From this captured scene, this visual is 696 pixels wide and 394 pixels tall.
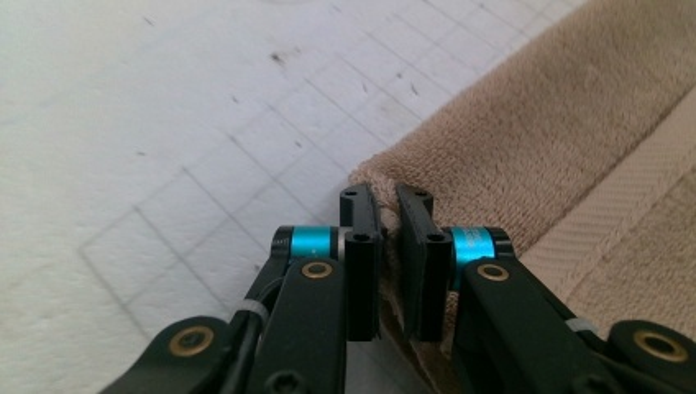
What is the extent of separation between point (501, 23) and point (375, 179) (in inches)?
4.80

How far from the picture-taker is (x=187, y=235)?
11.3 cm

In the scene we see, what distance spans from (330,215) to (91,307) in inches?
2.96

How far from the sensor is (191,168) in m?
0.123

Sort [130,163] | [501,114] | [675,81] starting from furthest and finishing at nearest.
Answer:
[675,81] > [501,114] > [130,163]

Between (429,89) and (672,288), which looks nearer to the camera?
(672,288)

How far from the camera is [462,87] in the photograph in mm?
153

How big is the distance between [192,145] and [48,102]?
0.056 metres

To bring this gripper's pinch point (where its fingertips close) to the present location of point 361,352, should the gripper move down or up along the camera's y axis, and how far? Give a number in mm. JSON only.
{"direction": "down", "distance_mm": 36}

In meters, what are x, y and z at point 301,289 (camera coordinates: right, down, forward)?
(-0.008, 0.017, 0.064)

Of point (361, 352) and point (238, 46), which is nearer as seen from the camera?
point (361, 352)

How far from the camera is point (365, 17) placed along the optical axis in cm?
16.5

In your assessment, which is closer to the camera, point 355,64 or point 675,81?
point 355,64

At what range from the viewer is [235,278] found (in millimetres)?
109

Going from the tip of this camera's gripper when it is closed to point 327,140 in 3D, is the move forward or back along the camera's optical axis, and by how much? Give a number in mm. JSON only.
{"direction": "forward", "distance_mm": 21}

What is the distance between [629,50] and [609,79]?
0.024 meters

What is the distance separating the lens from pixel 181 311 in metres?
0.104

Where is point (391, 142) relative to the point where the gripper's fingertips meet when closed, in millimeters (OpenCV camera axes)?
(6, -28, 16)

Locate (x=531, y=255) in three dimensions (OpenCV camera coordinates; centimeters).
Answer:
(5.7, 1.8, 11.1)

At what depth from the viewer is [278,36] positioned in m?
0.154

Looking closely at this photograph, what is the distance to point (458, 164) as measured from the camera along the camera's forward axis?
128 millimetres

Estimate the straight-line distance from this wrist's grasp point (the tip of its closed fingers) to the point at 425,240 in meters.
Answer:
0.036

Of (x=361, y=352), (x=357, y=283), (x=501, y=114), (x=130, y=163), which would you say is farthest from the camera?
(x=501, y=114)

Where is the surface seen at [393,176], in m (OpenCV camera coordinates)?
(0.015, -0.007, 0.116)

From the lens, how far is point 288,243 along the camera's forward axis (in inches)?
3.23

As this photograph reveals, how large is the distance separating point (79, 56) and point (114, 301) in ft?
0.327

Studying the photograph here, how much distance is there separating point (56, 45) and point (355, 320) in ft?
0.517
